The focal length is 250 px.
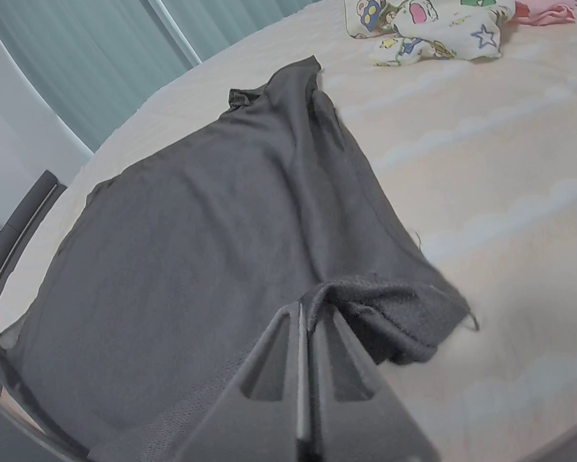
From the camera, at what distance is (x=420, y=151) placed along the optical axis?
0.154 meters

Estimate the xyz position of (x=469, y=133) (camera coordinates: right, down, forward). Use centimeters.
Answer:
(12.8, -6.3, 13.8)

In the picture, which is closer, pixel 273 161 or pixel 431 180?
pixel 431 180

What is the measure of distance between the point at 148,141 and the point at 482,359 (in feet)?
2.167

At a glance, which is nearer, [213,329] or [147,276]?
[213,329]

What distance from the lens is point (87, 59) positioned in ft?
4.280

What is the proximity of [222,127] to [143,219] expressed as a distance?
16.2 cm

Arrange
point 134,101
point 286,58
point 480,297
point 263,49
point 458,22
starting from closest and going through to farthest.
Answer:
1. point 480,297
2. point 458,22
3. point 286,58
4. point 263,49
5. point 134,101

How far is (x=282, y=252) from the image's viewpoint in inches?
6.38

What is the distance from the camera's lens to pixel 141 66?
54.57 inches

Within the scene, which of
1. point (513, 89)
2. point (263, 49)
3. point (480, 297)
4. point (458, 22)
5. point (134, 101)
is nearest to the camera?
point (480, 297)

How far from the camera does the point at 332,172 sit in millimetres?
173

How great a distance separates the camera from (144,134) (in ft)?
1.987

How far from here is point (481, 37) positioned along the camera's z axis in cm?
13.3

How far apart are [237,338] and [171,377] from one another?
51mm

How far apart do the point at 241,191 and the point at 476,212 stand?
181 mm

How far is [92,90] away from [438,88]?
2.469 m

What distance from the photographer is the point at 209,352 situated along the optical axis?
14.5 centimetres

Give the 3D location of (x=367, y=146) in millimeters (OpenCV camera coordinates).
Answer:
(63, -65, 182)

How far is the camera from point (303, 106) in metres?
0.206

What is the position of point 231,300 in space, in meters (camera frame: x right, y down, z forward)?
(-0.037, 0.046, 0.161)

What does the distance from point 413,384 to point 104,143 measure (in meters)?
1.358

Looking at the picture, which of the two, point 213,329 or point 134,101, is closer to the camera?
point 213,329
